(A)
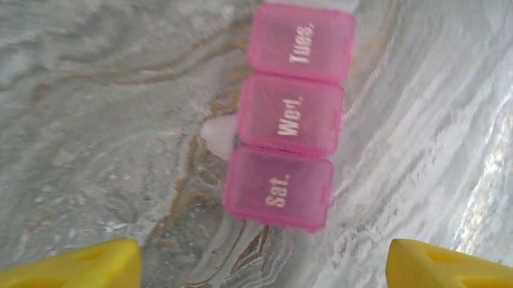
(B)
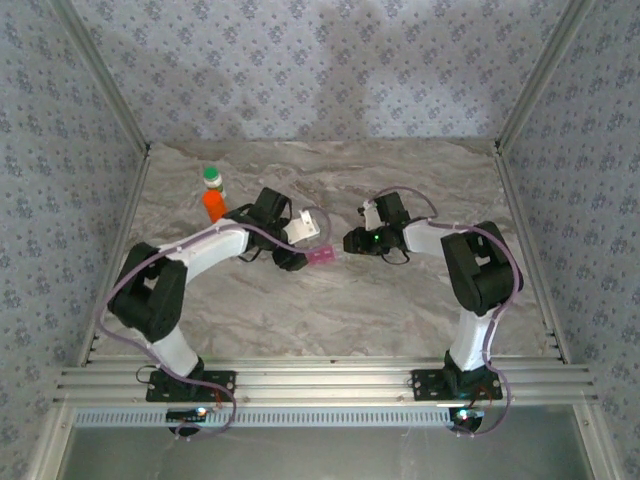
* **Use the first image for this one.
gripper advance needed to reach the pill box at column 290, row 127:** 5cm
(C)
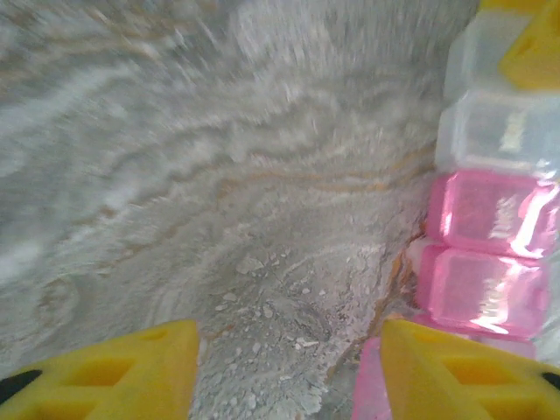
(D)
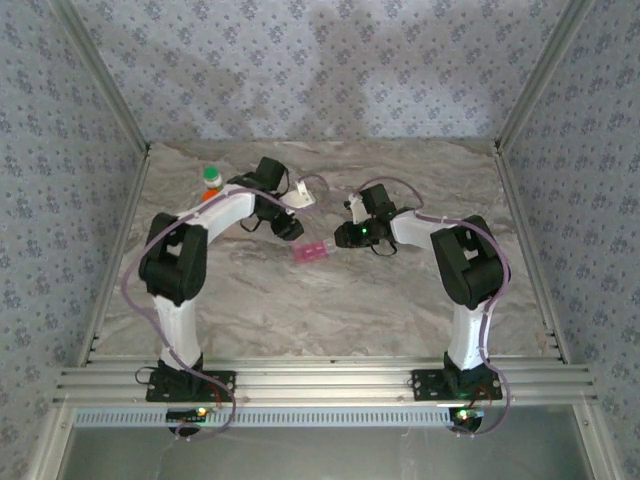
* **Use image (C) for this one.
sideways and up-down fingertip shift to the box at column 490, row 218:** Right by 7cm; up by 2cm
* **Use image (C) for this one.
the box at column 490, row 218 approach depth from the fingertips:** 4cm
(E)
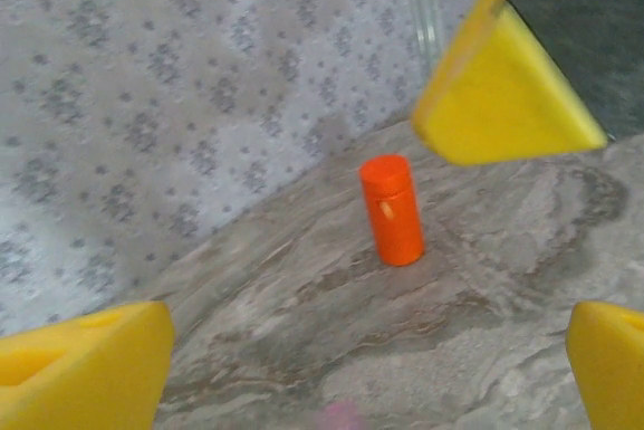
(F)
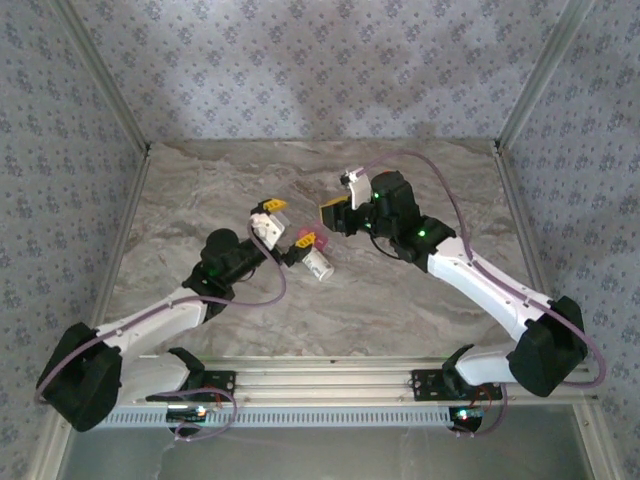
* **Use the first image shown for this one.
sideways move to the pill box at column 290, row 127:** Right by 1cm
